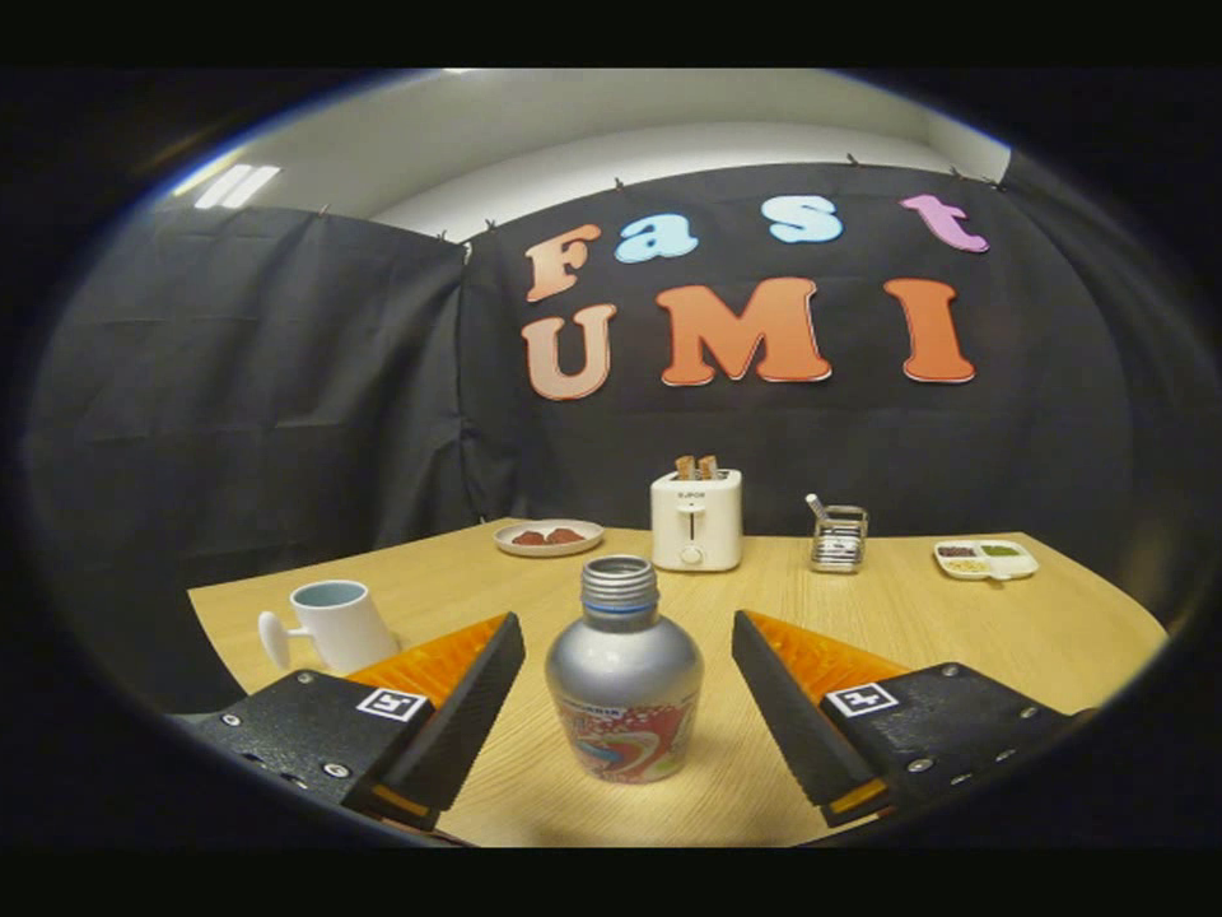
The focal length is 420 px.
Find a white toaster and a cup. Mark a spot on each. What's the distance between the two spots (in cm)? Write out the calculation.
White toaster: pixel (690, 504), depth ≈ 58.6 cm
Cup: pixel (345, 609), depth ≈ 29.7 cm
Offset across the image ≈ 35.9 cm
Depth offset = 58.6 - 29.7 = 28.9 cm
Distance = √(offset across the image² + depth offset²) = √(35.9² + 28.9²) = 46.1 cm
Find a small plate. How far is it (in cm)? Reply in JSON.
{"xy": [560, 549], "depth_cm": 70.3}
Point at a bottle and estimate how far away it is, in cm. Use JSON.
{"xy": [623, 657], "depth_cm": 16.0}
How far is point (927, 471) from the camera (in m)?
0.684
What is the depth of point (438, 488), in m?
1.091
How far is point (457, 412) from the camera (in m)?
1.131
